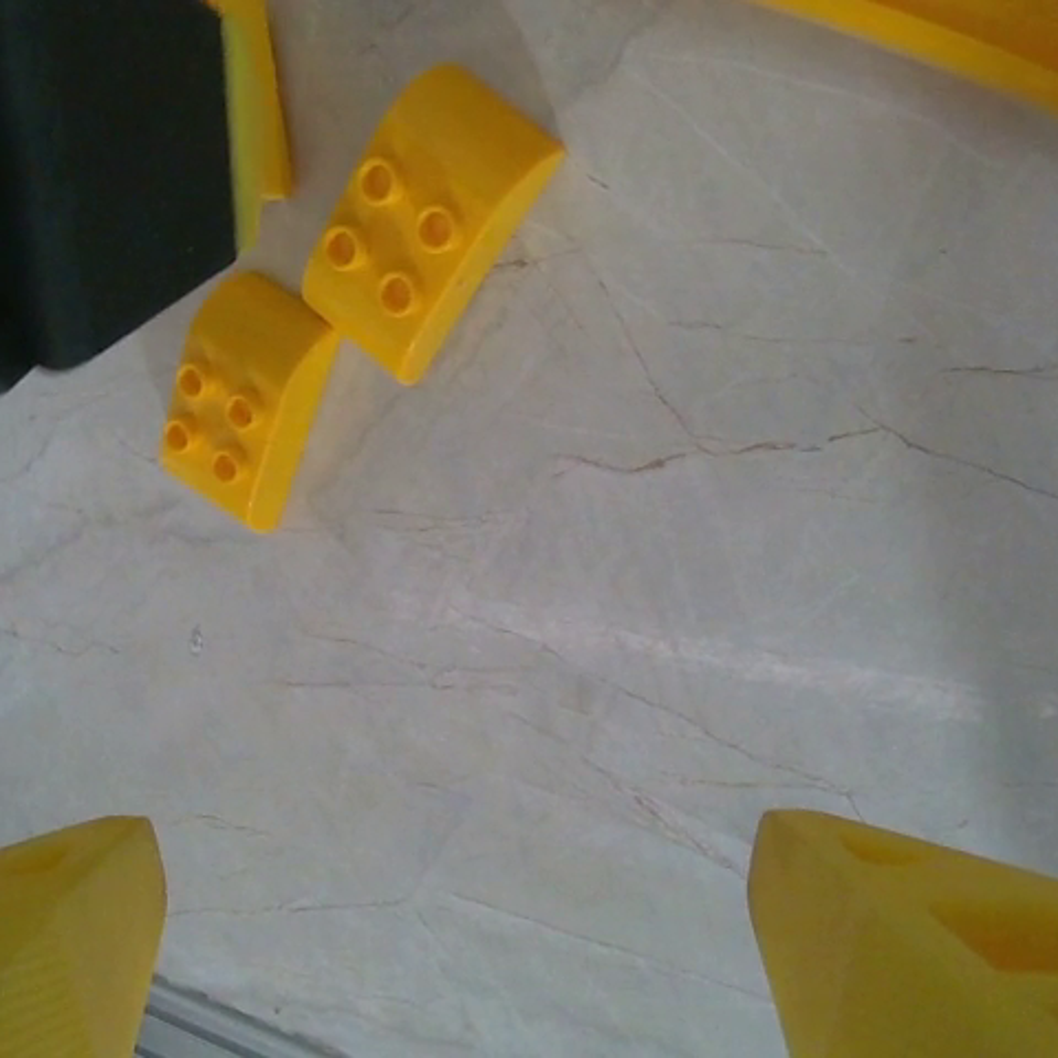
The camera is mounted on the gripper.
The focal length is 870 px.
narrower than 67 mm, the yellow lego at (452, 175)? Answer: Yes
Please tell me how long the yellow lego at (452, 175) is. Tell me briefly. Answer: It's about 60 mm long.
